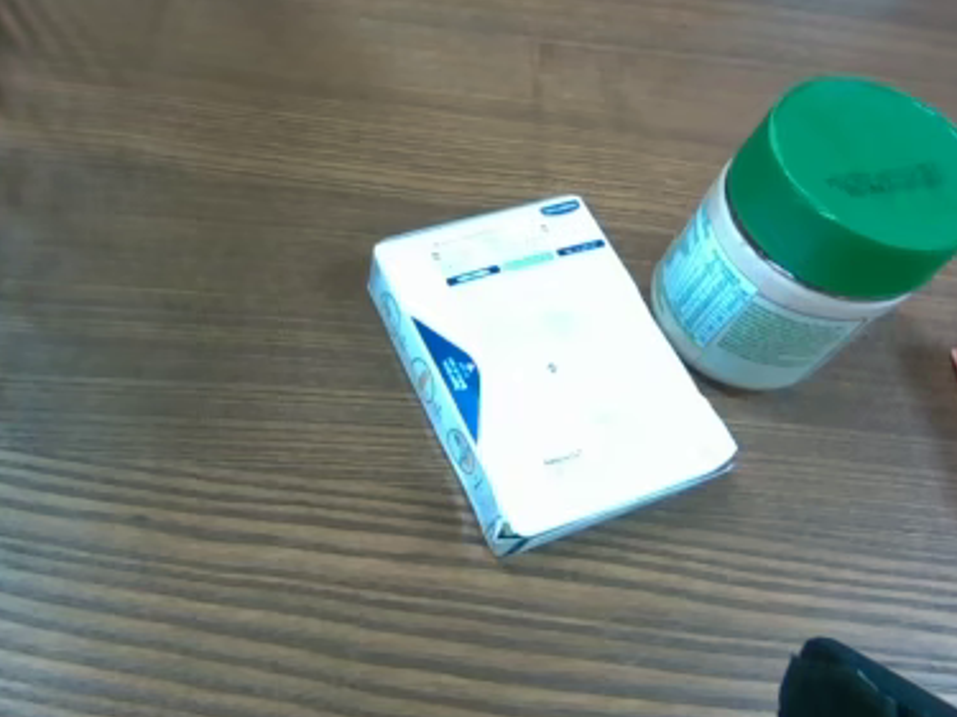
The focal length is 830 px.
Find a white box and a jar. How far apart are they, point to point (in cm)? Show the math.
White box: pixel (578, 427), depth ~ 25.3 cm
Jar: pixel (851, 200), depth ~ 22.6 cm
Gap in the image plane ~ 9.3 cm
Depth gap = 25.3 - 22.6 = 2.7 cm
Straight-line distance = sqrt(gap in the image plane**2 + depth gap**2) = sqrt(9.3**2 + 2.7**2) = 9.7 cm
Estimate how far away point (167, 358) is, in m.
0.28
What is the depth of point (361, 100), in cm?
34.2
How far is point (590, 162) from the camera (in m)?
0.34
